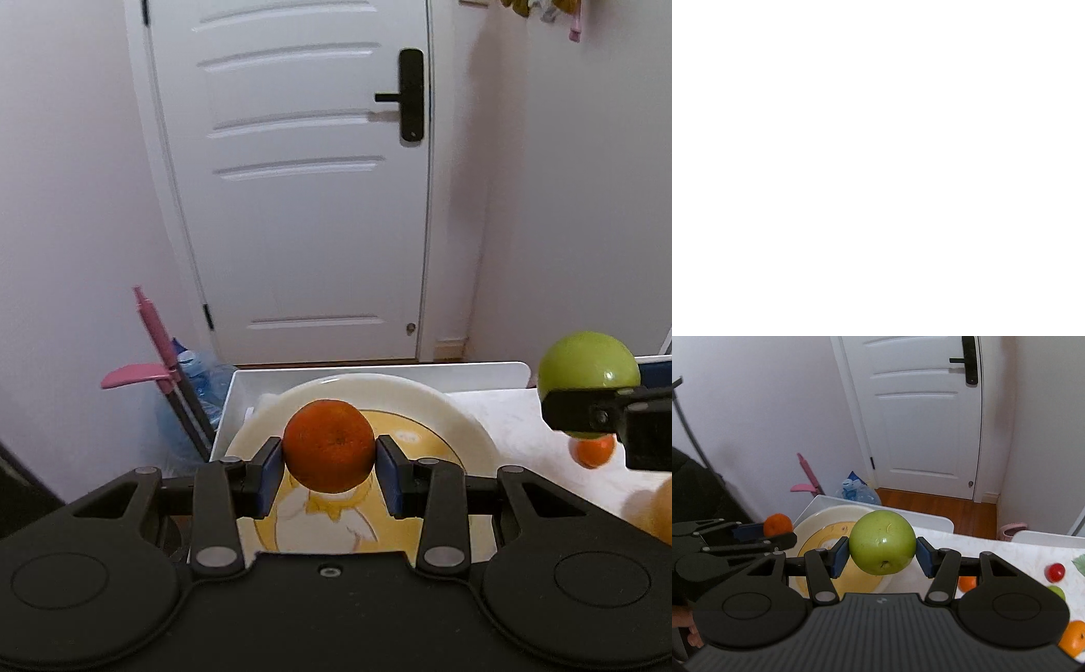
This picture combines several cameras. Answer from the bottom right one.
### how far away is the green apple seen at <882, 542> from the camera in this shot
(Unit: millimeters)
118

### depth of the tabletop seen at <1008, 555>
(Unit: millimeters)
246

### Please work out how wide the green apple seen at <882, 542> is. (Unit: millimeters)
46

